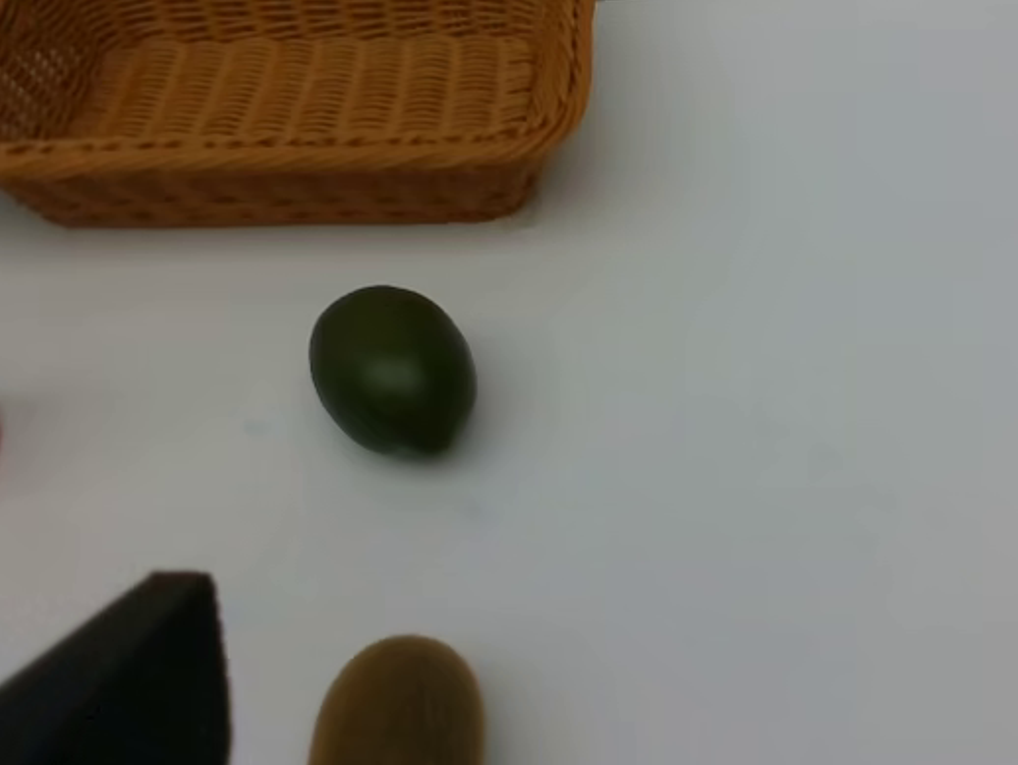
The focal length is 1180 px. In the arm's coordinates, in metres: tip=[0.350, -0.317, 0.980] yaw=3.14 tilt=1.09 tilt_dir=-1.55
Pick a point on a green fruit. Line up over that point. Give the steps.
Green fruit: pixel (388, 368)
Spot straight below the gripper: below the image
Offset right in the image ≈ -0.090 m
Offset up in the image ≈ 0.210 m
Image right, in the arm's axes = (cos(yaw), sin(yaw)) = (cos(3.14), sin(3.14)) = (-1.000, 0.002)
Image up, in the arm's axes = (-sin(yaw), cos(yaw)) = (-0.002, -1.000)
Move = offset right × image right + offset up × image up = -0.090 × (-1.000, 0.002) + 0.210 × (-0.002, -1.000) = (0.090, -0.210) m
New position = tip + move = (0.350, -0.317) + (0.090, -0.210) = (0.440, -0.527) m
Distance to move = √(0.090² + (-0.210)²) = 0.228 m
Lined up already (within 0.02 m)? 0.228 ≥ 0.02, so no
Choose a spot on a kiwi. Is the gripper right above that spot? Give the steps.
Kiwi: pixel (397, 716)
Spot straight below the gripper: below the image
Offset right in the image ≈ -0.074 m
Offset up in the image ≈ 0.083 m
Image right, in the arm's axes = (cos(yaw), sin(yaw)) = (cos(3.14), sin(3.14)) = (-1.000, 0.002)
Image up, in the arm's axes = (-sin(yaw), cos(yaw)) = (-0.002, -1.000)
Move = offset right × image right + offset up × image up = -0.074 × (-1.000, 0.002) + 0.083 × (-0.002, -1.000) = (0.074, -0.083) m
New position = tip + move = (0.350, -0.317) + (0.074, -0.083) = (0.424, -0.400) m
Distance to move = √(0.074² + (-0.083)²) = 0.111 m
Lined up (within 0.02 m)? 0.111 ≥ 0.02, so no
